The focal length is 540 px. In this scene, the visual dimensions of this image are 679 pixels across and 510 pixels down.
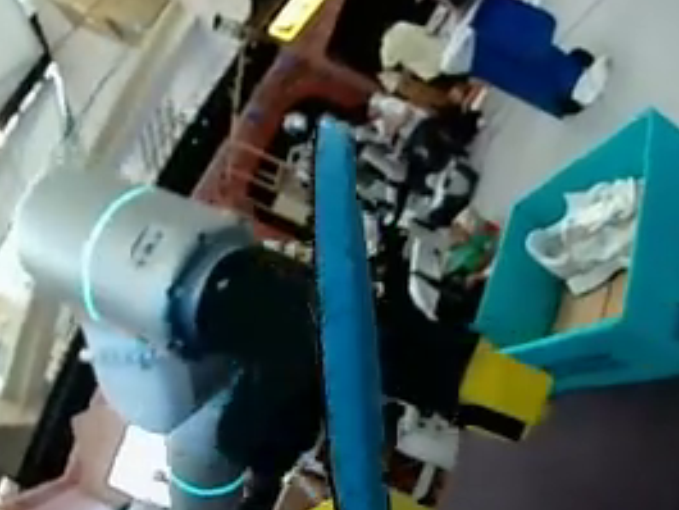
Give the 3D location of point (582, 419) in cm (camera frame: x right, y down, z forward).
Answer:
(33.7, 22.4, 67.0)

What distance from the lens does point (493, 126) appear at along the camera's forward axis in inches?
187.95

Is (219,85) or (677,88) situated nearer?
(677,88)

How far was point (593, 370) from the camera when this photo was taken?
61.5cm

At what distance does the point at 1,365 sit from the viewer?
5.921 metres

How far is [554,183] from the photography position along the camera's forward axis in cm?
78.8

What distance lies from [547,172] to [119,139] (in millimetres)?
5482

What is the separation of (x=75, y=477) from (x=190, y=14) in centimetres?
638.4

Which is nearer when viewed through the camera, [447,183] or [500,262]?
[500,262]

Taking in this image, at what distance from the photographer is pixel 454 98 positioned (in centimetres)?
543.6

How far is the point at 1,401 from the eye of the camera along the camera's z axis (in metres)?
5.978

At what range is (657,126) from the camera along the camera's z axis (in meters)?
0.563

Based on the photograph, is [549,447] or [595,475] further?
[549,447]

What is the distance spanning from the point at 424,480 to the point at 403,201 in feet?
9.620

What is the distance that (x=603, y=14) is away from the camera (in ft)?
10.658

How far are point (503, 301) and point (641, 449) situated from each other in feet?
1.218

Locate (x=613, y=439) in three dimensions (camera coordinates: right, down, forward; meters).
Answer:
(0.342, 0.227, 0.583)
